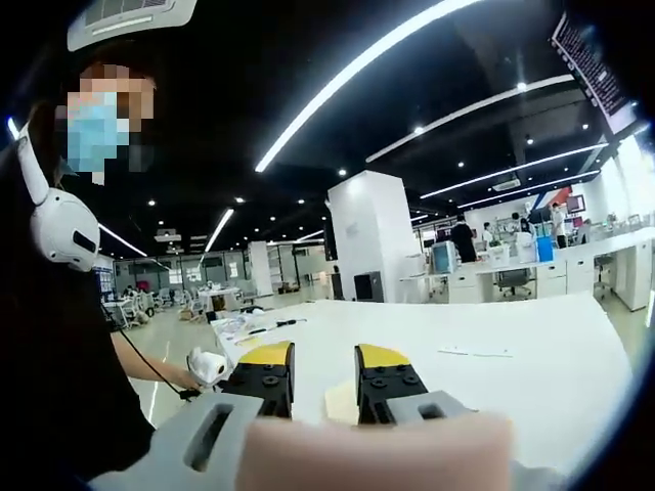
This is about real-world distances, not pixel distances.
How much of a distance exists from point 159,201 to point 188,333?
277.2 centimetres

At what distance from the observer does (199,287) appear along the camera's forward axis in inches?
214.82

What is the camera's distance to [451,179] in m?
4.258

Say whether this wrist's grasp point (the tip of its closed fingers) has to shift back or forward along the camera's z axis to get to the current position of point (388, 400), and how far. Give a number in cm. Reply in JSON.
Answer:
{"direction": "back", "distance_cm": 7.2}

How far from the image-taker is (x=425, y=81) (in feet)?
5.302

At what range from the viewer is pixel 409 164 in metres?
3.543

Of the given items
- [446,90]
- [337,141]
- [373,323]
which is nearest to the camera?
[373,323]

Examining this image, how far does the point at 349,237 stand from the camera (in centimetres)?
376.8

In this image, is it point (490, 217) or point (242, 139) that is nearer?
point (242, 139)

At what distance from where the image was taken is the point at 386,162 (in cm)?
345.8

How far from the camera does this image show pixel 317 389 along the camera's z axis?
556 mm

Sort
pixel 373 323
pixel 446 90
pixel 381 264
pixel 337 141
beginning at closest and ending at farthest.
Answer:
pixel 373 323 → pixel 446 90 → pixel 337 141 → pixel 381 264

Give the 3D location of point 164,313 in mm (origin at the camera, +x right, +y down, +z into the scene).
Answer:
(-5430, 2184, 5600)

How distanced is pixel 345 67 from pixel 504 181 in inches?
233.31

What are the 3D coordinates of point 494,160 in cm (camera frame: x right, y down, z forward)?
(359.0, -188.3, 324.1)

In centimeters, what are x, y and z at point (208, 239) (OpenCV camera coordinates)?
(-318.4, -24.8, 530.6)

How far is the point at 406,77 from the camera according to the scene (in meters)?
1.595

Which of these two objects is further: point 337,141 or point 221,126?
point 337,141

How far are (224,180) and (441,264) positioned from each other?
3.548 metres

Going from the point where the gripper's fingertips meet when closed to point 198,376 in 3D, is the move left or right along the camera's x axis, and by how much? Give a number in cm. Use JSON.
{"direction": "left", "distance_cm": 27.1}

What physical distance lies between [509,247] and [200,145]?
155.97 inches

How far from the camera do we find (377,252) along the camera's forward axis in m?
3.311

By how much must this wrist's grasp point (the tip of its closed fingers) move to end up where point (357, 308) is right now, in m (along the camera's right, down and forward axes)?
(0.240, 0.404, 1.491)

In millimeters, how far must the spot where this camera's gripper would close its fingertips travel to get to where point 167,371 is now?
480

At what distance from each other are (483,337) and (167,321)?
666.9 centimetres

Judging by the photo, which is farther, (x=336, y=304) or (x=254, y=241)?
(x=254, y=241)

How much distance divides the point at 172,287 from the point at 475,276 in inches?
282.62
